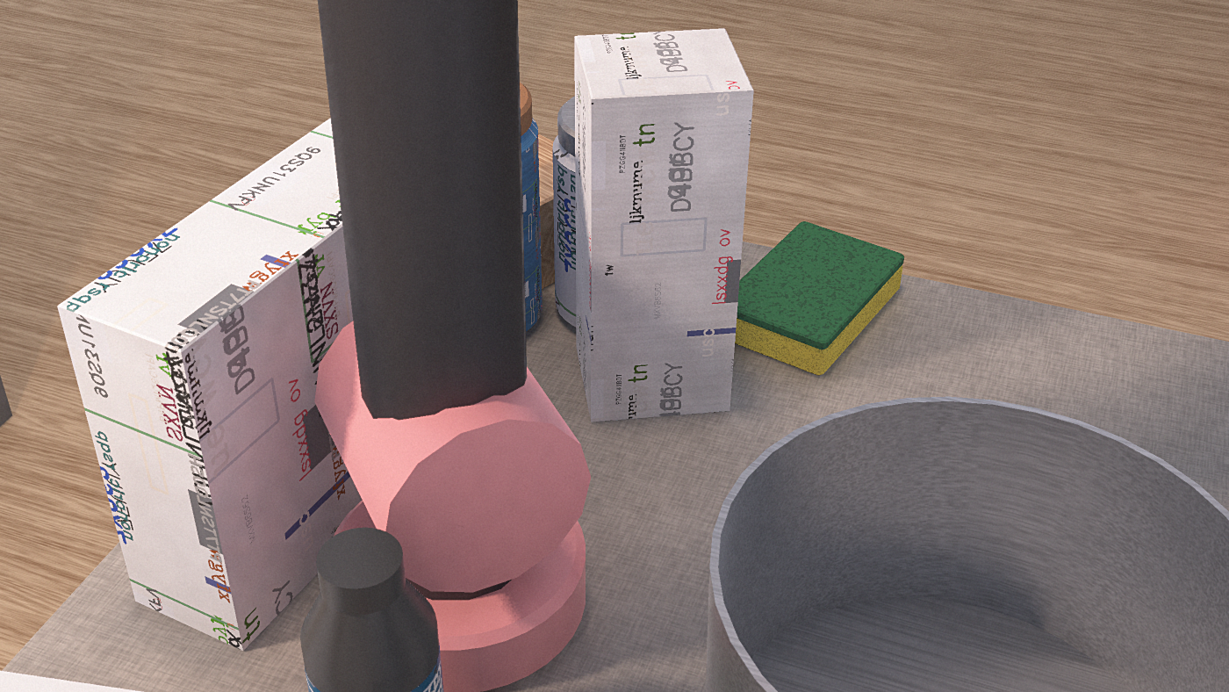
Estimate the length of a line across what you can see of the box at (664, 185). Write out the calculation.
True size ≈ 19.6 cm
Endpoints: (663, 32), (666, 416)
Size in the image = sqrt((666 - 663)^2 + (416 - 32)^2) = 384 px
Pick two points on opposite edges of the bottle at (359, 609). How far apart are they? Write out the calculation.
True size ≈ 4.4 cm
Endpoints: (310, 609), (433, 609)
Size in the image = 433 - 310 = 123 px
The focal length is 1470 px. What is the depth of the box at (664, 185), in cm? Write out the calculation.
Depth = focal length * true size / size in the image = 1470 * 19.6 / 384 = 75.0 cm
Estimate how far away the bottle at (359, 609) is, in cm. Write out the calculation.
Depth = focal length * true size / size in the image = 1470 * 4.4 / 123 = 52.6 cm
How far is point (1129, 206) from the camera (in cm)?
263.8
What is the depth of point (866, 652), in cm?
63.4
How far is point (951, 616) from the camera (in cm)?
65.2
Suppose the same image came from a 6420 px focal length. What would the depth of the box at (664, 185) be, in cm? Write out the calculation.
Depth = focal length * true size / size in the image = 6420 * 19.6 / 384 = 327.7 cm
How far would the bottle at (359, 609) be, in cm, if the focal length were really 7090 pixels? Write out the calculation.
Depth = focal length * true size / size in the image = 7090 * 4.4 / 123 = 253.6 cm
